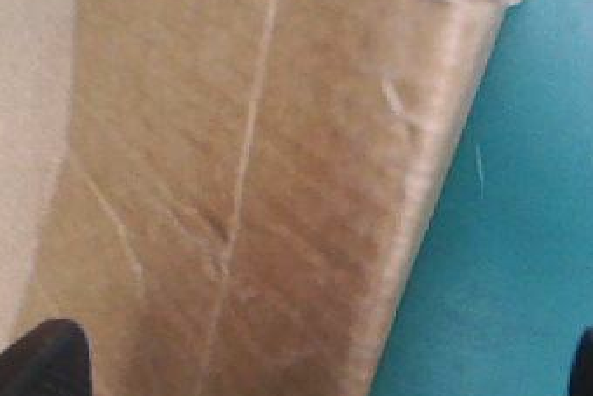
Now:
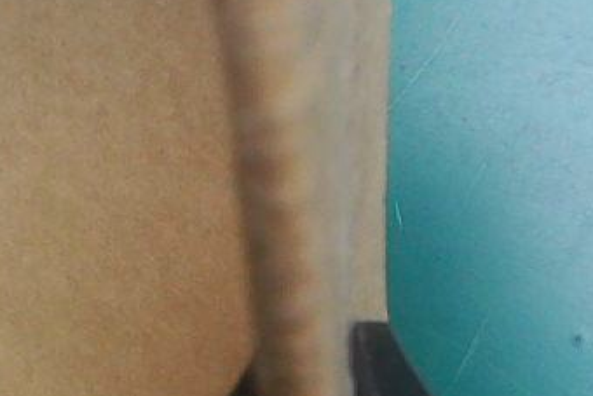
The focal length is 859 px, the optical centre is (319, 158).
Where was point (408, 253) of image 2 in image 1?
[484, 233]
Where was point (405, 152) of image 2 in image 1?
[490, 72]
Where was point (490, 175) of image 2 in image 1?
out of view
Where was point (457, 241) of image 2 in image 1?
[565, 222]
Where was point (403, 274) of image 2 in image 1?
[474, 263]
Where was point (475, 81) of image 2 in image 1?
out of view
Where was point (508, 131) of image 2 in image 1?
out of view
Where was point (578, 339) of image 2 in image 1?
out of view
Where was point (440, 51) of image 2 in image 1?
out of view
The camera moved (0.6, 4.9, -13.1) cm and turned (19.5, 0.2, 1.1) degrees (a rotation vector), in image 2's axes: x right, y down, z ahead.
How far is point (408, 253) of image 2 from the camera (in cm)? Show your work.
Same point in image 1: (484, 233)
Lens distortion: small
Corrected for the turn = (484, 233) rotated by (-19.5, -0.2, -1.1) degrees = (501, 545)
Shift in y = 545 - 253 = 292 px
Pixels from centre = 545 - 158 = 387 px
Depth = (focal length * move down - pixels from centre * move ahead) / shift = (859 * 4.9 - 387 * (-13.1)) / 292 = (4209.1 - (-5069.7)) / 292 = 9278.8 / 292 = 31.8 cm
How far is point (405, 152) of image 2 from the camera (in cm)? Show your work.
Same point in image 1: (490, 72)
Lens distortion: small
Corrected for the turn = (490, 72) rotated by (-19.5, -0.2, -1.1) degrees = (492, 365)
Shift in y = 365 - 152 = 213 px
Pixels from centre = 365 - 158 = 207 px
Depth = (focal length * move down - pixels from centre * move ahead) / shift = (859 * 4.9 - 207 * (-13.1)) / 213 = (4209.1 - (-2711.7)) / 213 = 6920.8 / 213 = 32.5 cm
